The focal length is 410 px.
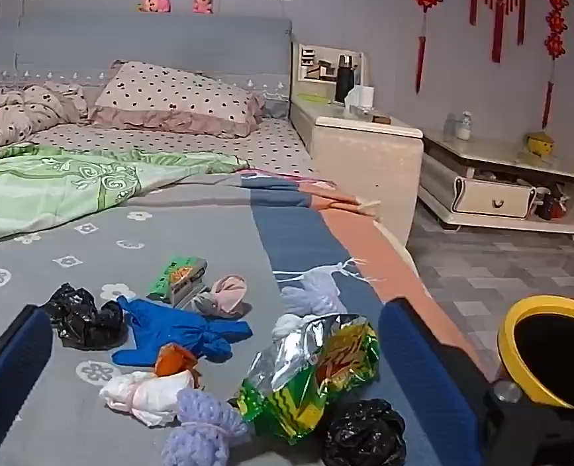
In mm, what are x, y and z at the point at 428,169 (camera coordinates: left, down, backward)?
(-923, -389, -2511)

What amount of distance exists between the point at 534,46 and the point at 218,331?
10.656 ft

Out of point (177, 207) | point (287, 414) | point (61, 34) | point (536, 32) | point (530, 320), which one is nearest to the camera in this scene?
point (287, 414)

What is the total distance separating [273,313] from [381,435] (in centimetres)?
25.6

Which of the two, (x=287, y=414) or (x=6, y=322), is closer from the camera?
(x=287, y=414)

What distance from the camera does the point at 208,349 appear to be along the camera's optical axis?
41.4 centimetres

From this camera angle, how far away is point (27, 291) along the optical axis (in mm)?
464

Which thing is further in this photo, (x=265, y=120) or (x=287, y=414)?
(x=265, y=120)

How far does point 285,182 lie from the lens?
0.952 meters

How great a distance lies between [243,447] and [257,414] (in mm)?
55

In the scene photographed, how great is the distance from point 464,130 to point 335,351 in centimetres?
261.3

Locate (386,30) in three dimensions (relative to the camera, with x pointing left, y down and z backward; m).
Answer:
(-0.696, -1.284, -2.378)

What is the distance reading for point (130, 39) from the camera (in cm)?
199.1

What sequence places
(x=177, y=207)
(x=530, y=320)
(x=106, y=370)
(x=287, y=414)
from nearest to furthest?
(x=287, y=414)
(x=106, y=370)
(x=530, y=320)
(x=177, y=207)

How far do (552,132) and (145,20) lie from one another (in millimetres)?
3177

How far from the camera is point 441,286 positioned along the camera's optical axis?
166.9cm

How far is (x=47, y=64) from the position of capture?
6.171 feet

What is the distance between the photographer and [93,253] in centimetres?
59.6

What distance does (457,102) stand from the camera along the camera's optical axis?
2.619m

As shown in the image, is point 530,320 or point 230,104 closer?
point 530,320

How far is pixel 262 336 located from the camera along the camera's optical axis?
1.541 ft

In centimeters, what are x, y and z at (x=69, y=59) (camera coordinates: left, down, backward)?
(120.1, -97.2, -190.6)

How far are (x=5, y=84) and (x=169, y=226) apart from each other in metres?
1.960
